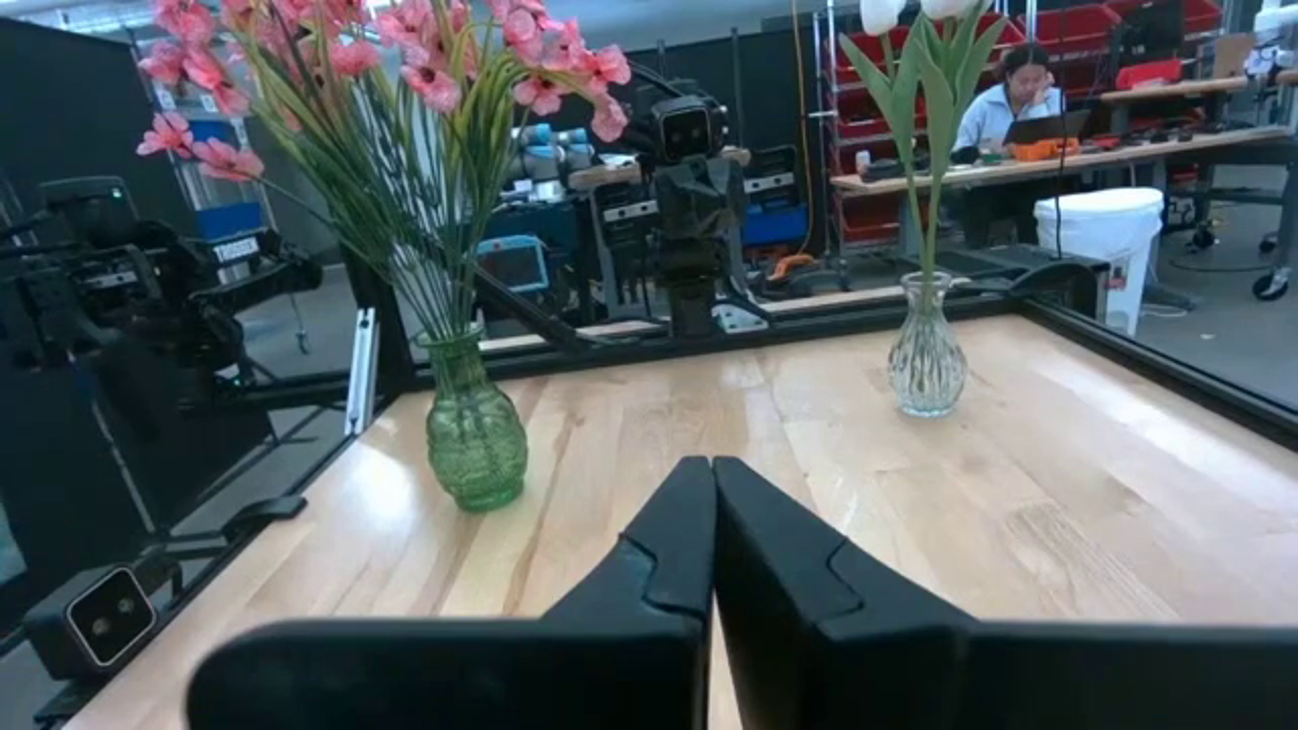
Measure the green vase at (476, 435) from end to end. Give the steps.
Real size ~ 12.9 cm
Opposite edges: (469, 337), (482, 511)
Size in pixels = sqrt((482 - 469)**2 + (511 - 337)**2) = 174 px
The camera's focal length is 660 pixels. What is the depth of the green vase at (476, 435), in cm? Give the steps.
Distance = focal length * real size / size in pixels = 660 * 12.9 / 174 = 48.9 cm
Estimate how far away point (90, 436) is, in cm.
214.1
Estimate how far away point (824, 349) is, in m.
0.716
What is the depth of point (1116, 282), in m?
2.602
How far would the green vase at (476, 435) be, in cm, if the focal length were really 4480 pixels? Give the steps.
Distance = focal length * real size / size in pixels = 4480 * 12.9 / 174 = 332.1 cm
